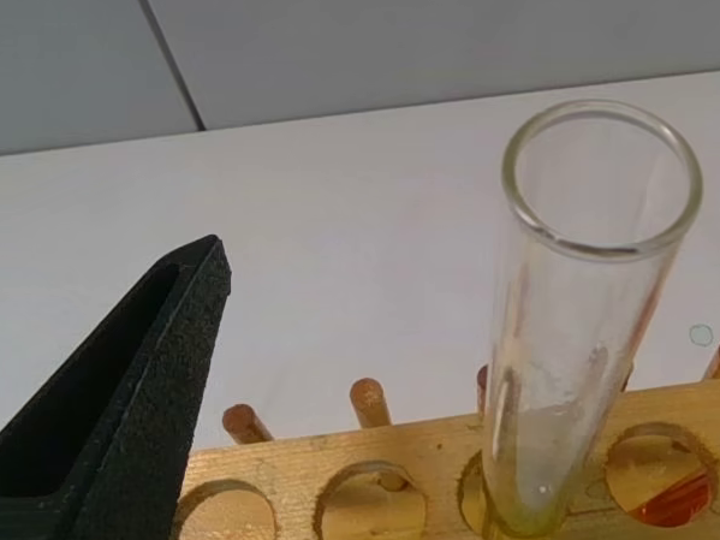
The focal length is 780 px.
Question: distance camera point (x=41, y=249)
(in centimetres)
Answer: 32.9

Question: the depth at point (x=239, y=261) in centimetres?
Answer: 31.0

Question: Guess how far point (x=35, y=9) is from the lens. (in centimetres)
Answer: 30.0

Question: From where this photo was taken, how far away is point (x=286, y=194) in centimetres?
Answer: 32.6

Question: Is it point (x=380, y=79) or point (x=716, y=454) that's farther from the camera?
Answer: point (x=380, y=79)

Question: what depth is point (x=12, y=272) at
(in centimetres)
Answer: 32.5

